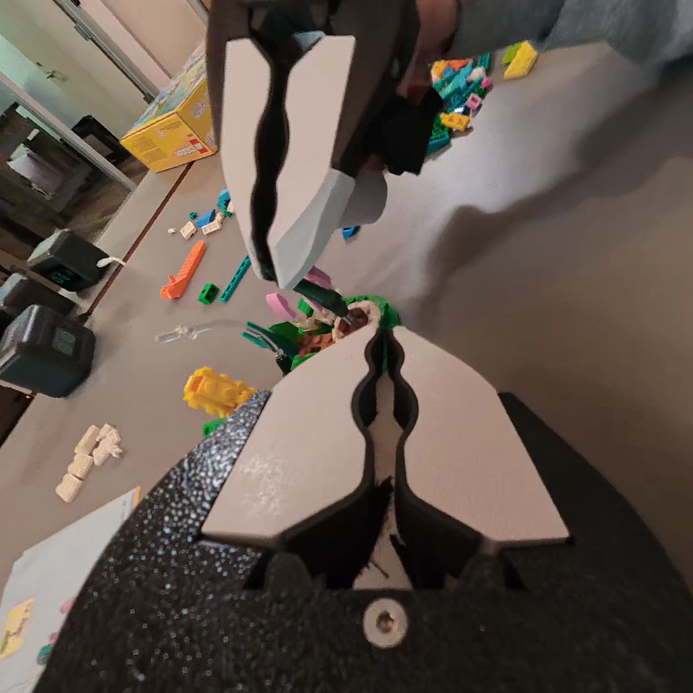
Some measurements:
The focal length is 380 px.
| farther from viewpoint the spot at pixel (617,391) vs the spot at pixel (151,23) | The spot at pixel (151,23). |
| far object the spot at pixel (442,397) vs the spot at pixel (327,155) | The spot at pixel (327,155). |
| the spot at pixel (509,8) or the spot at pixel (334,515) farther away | The spot at pixel (509,8). |
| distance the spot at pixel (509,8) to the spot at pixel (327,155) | 12 centimetres. |
